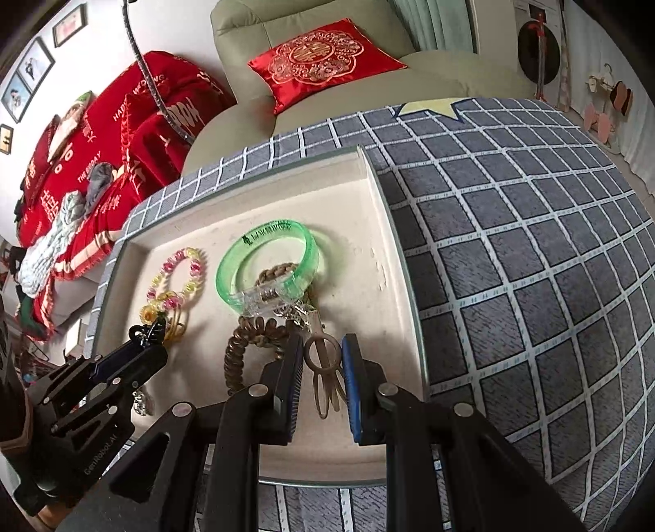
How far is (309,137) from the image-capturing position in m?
0.270

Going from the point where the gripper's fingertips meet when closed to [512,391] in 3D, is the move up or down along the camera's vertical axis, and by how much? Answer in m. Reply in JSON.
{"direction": "down", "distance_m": 0.025}

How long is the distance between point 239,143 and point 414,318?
1.788ft

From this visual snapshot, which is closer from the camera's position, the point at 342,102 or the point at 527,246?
the point at 527,246

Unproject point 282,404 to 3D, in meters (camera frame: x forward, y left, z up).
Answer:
(0.070, 0.012, -0.038)

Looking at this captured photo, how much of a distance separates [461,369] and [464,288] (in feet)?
0.160

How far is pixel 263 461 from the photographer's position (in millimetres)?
119

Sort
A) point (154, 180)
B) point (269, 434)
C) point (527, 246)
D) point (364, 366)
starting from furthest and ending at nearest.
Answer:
point (154, 180)
point (527, 246)
point (364, 366)
point (269, 434)

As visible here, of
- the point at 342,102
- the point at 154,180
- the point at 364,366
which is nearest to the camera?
the point at 364,366

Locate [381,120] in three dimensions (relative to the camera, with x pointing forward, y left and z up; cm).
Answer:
(24.7, -7.1, 18.6)

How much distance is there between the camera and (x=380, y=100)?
441 millimetres

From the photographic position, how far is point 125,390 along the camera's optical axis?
0.368 ft

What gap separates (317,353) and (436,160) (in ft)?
0.624

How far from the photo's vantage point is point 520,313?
0.115 m

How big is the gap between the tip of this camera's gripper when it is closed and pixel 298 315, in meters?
0.026

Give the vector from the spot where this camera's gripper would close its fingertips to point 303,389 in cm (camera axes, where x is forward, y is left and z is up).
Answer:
(0.6, 1.1, -2.7)

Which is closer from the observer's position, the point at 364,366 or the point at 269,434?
the point at 269,434

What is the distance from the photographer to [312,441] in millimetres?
120

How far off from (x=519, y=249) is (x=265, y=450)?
0.686 feet

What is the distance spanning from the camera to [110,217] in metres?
0.753

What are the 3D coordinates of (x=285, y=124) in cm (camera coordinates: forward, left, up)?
(53.1, 8.7, 38.0)

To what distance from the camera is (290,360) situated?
95 millimetres

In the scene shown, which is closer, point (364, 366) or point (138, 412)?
point (364, 366)

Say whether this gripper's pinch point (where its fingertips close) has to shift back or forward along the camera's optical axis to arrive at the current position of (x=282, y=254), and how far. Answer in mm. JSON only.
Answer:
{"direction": "forward", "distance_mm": 57}

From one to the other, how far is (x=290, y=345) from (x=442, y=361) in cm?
8.2

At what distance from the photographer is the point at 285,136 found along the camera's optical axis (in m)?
0.287

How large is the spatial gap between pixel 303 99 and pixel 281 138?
1.411ft
